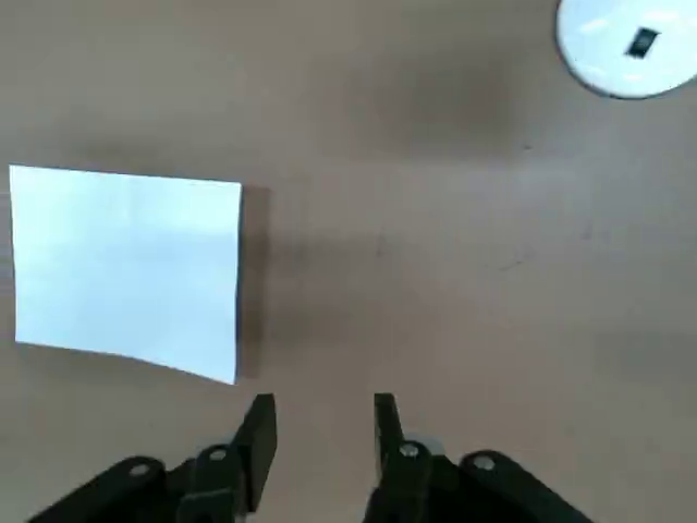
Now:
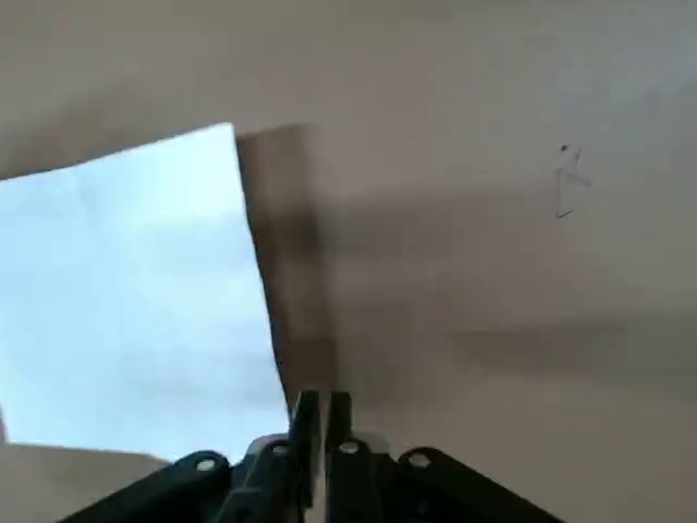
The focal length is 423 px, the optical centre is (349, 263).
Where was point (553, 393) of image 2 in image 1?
[369, 338]
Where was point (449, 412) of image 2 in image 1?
[322, 343]
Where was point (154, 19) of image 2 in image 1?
[215, 127]
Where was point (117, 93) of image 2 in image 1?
[183, 154]
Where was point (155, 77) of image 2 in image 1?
[208, 153]
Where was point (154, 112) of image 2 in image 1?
[202, 169]
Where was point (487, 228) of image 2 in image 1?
[352, 259]
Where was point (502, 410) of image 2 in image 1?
[347, 344]
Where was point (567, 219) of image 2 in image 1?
[384, 261]
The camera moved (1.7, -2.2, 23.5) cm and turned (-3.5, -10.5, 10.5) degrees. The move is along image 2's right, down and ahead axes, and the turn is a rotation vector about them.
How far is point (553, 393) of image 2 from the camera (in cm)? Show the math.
In image 1: (369, 338)
Lens distortion: small
With the camera's turn undone = (369, 338) rotated by (3.5, 10.5, -10.5) degrees = (459, 301)
Shift in x = 459 - 553 = -94 px
Pixels from centre = 459 - 349 = 110 px
Depth = (focal length * move right - pixels from centre * move ahead) / shift = (423 * 1.7 - 110 * 23.5) / (-94) = (719.1 - 2585) / (-94) = -1865.9 / (-94) = 19.9 cm
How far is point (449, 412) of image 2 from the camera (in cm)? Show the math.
In image 1: (322, 343)
Lens distortion: small
With the camera's turn undone = (322, 343) rotated by (3.5, 10.5, -10.5) degrees = (412, 314)
Shift in y = 314 - 412 = -98 px
Pixels from centre = 314 - 263 = 51 px
Depth = (focal length * move down - pixels from centre * move ahead) / shift = (423 * (-2.2) - 51 * 23.5) / (-98) = (-930.6 - 1198.5) / (-98) = -2129.1 / (-98) = 21.7 cm
